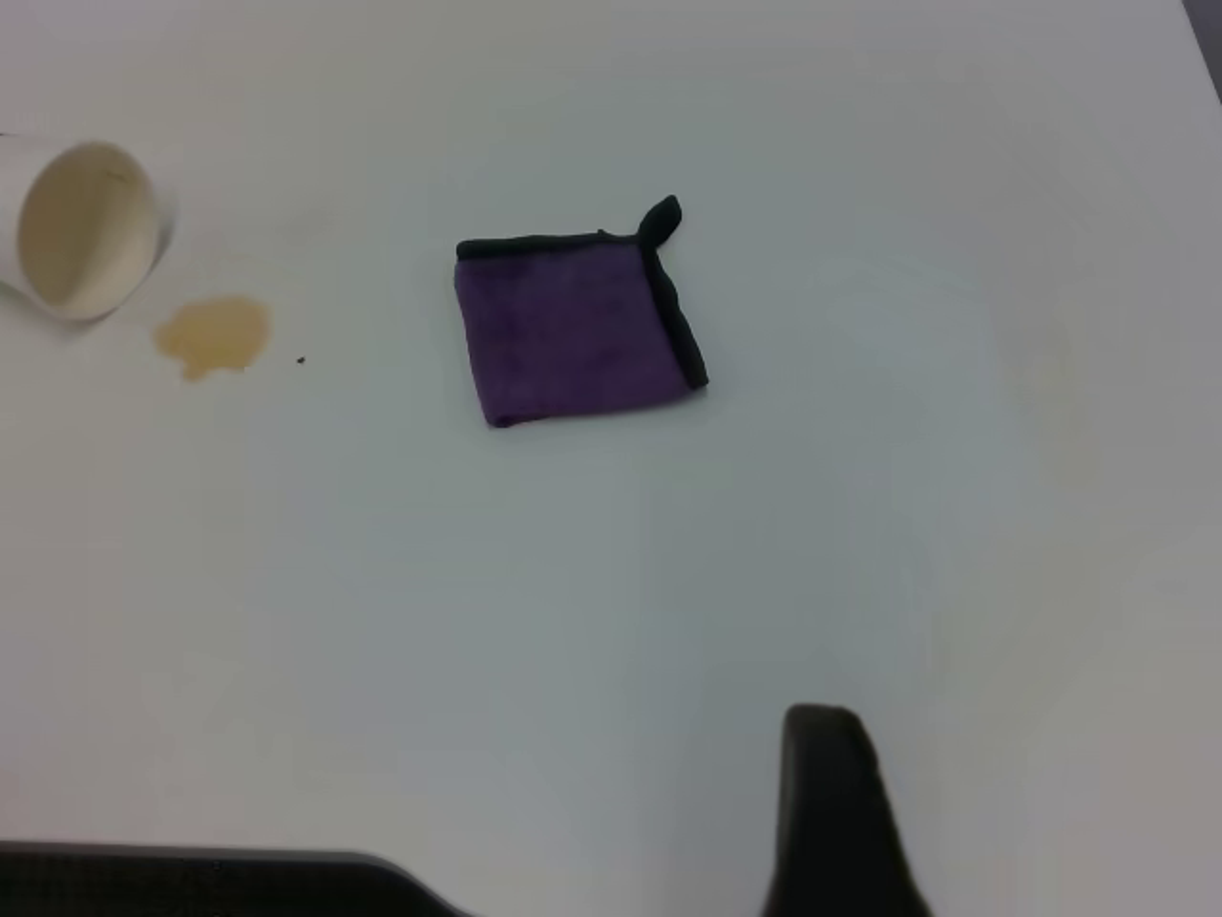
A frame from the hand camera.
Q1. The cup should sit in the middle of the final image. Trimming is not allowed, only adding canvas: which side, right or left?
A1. left

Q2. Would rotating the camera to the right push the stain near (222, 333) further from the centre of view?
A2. yes

